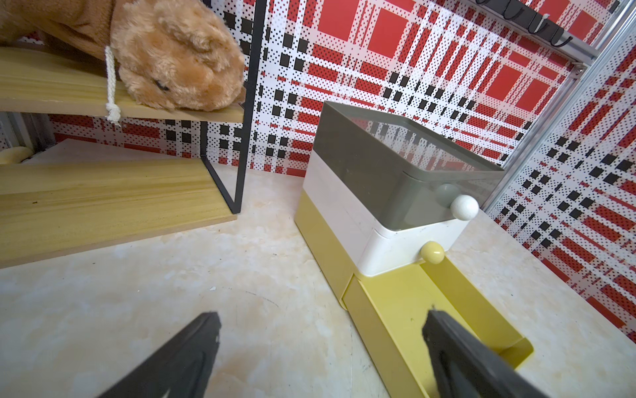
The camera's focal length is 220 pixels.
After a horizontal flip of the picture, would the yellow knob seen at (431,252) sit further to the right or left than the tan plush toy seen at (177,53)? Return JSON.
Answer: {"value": "left"}
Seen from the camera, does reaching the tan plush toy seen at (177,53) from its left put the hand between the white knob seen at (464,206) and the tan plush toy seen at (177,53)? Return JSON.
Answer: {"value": "no"}
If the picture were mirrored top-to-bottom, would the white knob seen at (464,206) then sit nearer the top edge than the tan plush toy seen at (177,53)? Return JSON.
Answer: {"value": "yes"}
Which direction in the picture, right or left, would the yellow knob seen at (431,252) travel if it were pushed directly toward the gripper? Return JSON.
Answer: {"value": "left"}
